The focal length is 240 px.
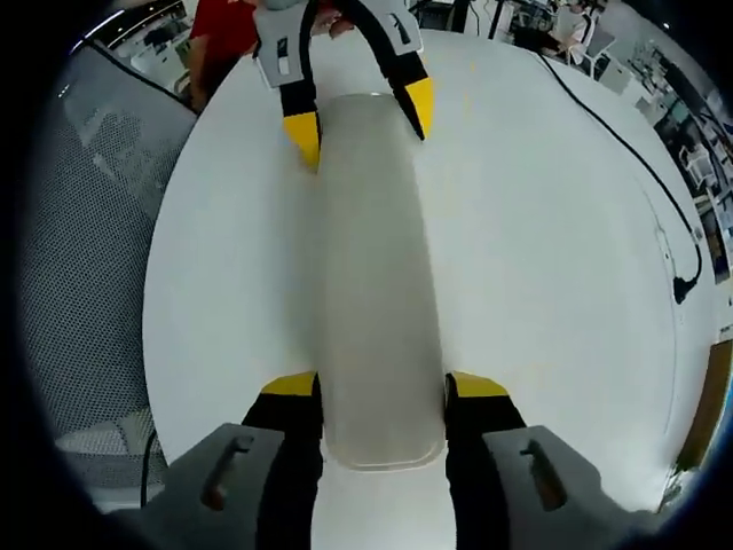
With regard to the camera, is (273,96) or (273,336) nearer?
(273,336)

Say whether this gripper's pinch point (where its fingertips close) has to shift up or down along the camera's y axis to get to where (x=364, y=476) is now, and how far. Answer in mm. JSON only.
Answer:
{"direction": "down", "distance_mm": 67}

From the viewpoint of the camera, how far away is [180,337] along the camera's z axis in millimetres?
129

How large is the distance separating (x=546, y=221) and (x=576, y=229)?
0.035 m

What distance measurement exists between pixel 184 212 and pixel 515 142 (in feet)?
1.003

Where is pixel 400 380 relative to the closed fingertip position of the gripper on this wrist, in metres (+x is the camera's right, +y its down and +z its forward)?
(-0.002, -0.007, -0.031)

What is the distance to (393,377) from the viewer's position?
0.319 feet

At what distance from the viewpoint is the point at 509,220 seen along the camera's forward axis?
0.150 m

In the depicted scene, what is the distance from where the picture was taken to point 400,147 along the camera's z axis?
138 millimetres

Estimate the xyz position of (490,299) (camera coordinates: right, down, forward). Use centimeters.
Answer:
(6.8, 1.9, 13.4)

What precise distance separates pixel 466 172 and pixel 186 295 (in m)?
0.229

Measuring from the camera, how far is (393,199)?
125 millimetres

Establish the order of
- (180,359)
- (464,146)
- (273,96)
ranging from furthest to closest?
(273,96), (464,146), (180,359)

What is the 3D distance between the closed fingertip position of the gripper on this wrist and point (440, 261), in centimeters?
6.6

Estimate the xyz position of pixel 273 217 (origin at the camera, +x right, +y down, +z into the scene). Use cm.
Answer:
(-7.2, -3.5, 15.3)

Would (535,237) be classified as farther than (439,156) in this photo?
No

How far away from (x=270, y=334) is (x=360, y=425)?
2.97 inches

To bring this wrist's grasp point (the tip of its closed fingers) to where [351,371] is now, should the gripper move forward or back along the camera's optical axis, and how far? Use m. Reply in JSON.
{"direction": "back", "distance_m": 0.030}

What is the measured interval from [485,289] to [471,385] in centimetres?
6.7

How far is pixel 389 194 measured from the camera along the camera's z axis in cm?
12.6

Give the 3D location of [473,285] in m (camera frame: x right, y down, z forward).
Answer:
(0.057, 0.010, 0.137)

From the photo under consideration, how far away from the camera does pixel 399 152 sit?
0.136m

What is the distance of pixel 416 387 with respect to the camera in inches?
3.76

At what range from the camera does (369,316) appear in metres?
0.106

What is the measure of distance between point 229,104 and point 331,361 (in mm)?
317

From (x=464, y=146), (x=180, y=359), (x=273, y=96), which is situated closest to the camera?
(x=180, y=359)

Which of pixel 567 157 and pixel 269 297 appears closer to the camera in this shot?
pixel 269 297
